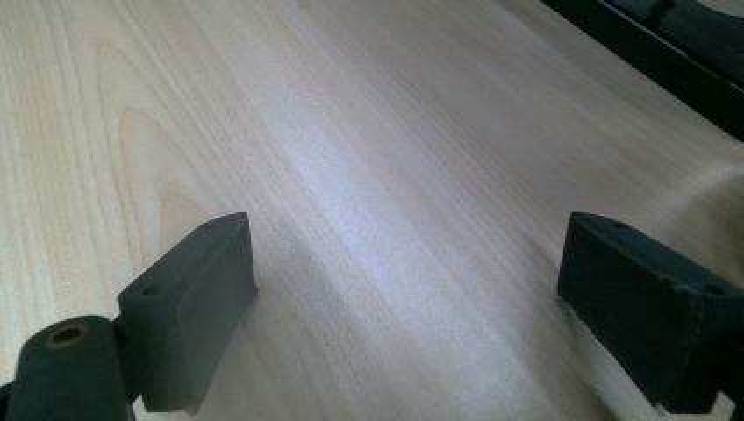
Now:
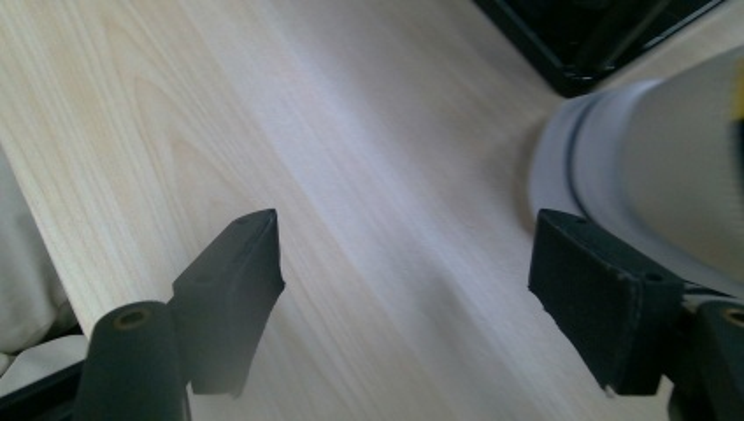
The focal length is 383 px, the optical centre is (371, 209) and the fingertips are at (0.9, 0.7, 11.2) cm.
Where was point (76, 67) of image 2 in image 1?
[42, 94]
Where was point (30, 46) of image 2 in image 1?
out of view
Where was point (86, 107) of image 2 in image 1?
[44, 143]
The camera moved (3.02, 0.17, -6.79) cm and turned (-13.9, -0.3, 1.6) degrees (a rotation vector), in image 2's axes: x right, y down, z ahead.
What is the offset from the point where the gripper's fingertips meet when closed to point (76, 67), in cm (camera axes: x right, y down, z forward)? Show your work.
Same point in image 1: (42, 94)
Lens distortion: small
Without the rotation = (42, 94) rotated by (13.9, 0.3, -1.6) degrees = (5, -6)
Disparity in y = -6 - 67 = -73 px
Pixels from centre = -6 - 209 = -215 px
Depth = (focal length × move down - pixels from centre × move ahead) / disparity = (383 × 0.17 - (-215) × (-6.79)) / (-73) = (65.11 - 1459.85) / (-73) = -1394.74 / (-73) = 19.1 cm
Right of the camera ≈ -14.9 cm
Down from the camera ≈ -7.2 cm
From the fingertips = (right, down, depth) - fingertips = (-14.9, -7.2, 19.1) - (0.9, 0.7, 11.2) = (-15.8, -7.9, 7.9) cm
Between the fingers? no
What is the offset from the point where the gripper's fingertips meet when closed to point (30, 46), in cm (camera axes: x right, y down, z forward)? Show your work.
Same point in image 1: out of view, so can't triangulate
Estimated depth ≈ 19.5 cm
Right of the camera ≈ -17.5 cm
Down from the camera ≈ -8.4 cm
From the fingertips = (right, down, depth) - fingertips = (-17.5, -8.4, 19.5) - (0.9, 0.7, 11.2) = (-18.4, -9.1, 8.3) cm
Between the fingers? no
